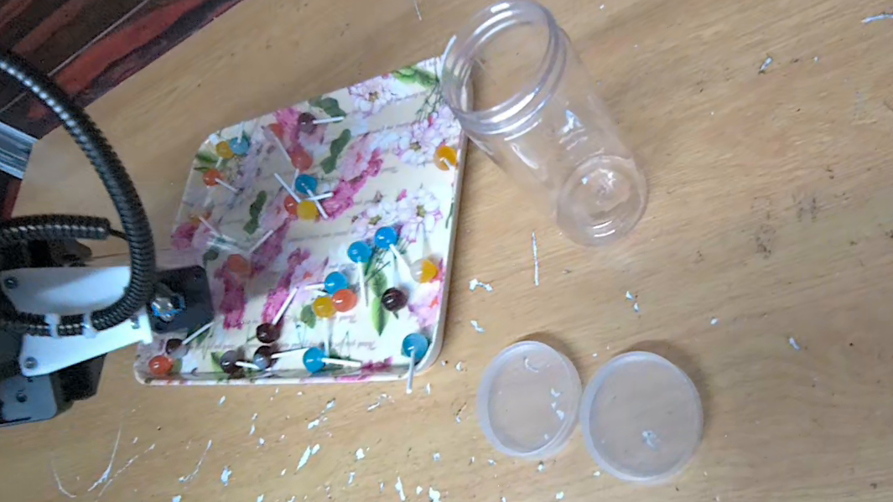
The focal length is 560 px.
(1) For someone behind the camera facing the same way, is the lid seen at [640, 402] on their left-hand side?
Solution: no
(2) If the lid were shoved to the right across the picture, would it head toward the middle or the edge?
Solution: the edge
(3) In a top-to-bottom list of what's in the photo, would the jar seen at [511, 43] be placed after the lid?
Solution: no
